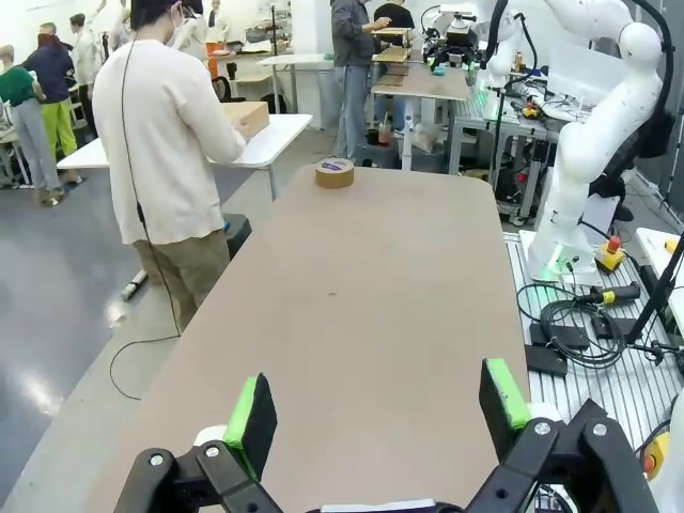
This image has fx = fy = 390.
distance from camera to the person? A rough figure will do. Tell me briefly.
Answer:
Relative to the camera, the person sits at a depth of 99 cm.
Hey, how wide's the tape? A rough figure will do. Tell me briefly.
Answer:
A grasp on the tape requires a jaw opening of about 10 cm.
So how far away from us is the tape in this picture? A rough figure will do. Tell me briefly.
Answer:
From where the picture was taken, the tape is about 105 cm away.
